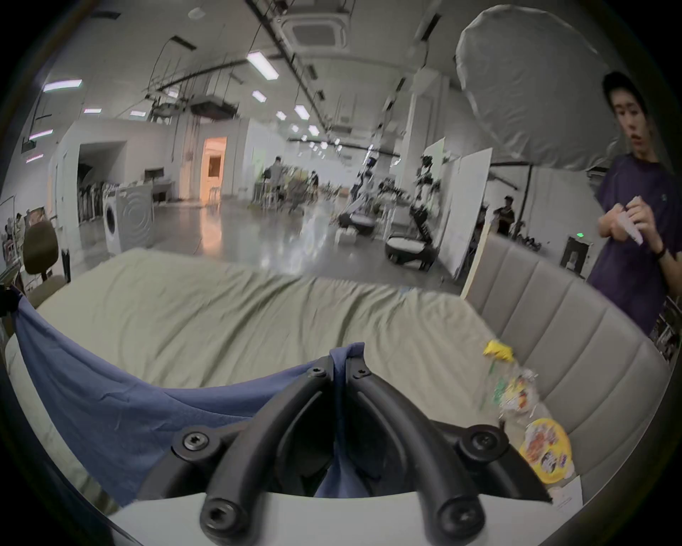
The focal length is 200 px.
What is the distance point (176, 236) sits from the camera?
2497mm

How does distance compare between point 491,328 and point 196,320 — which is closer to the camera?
point 196,320

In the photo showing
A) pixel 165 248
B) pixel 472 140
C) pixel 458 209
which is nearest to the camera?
pixel 165 248

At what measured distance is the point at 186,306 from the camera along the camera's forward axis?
20.74 inches

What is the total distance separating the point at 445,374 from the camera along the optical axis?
46.1 centimetres

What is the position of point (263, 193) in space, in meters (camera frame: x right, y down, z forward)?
(-2.278, -2.333, 5.344)

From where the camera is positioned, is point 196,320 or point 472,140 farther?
point 472,140

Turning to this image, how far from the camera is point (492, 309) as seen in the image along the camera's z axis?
67.4 cm

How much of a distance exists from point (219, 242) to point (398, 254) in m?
2.542

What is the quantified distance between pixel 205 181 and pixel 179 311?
756.3 centimetres

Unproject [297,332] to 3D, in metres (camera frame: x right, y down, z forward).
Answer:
(-0.125, 0.167, 0.545)

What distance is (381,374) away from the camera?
452mm

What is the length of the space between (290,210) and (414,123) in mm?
4325

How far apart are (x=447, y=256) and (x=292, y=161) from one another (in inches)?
243.43

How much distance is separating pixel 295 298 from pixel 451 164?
3667 mm

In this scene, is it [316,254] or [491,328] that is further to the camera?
[316,254]

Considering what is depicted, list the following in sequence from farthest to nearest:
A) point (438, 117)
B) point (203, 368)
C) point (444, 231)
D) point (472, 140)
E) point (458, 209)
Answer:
point (472, 140) > point (438, 117) > point (444, 231) > point (458, 209) > point (203, 368)

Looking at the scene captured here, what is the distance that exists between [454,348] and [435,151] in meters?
3.817

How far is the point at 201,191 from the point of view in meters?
5.688

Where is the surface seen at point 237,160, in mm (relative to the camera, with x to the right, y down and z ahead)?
(-3537, -3829, 5555)

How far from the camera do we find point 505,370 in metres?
0.452

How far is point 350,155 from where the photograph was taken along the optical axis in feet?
20.286

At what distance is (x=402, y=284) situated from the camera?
218.3cm
